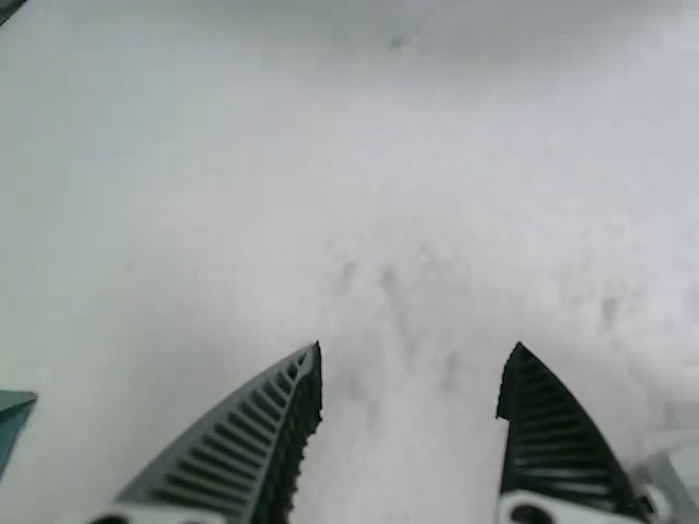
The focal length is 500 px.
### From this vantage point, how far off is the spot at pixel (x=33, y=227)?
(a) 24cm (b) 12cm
(a)

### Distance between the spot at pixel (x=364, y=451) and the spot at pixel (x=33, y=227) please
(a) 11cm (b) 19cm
(b)

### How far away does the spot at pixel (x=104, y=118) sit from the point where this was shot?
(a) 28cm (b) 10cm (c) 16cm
(a)

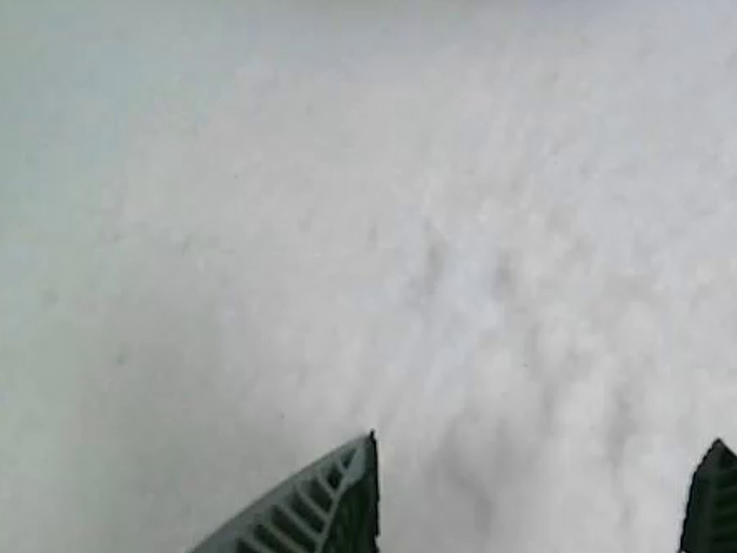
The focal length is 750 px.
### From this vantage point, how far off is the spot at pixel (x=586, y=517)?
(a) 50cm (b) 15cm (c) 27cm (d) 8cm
(b)

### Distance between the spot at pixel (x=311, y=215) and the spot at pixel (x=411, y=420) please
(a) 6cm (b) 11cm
(a)

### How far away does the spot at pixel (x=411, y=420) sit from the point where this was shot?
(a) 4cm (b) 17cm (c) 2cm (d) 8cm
(b)

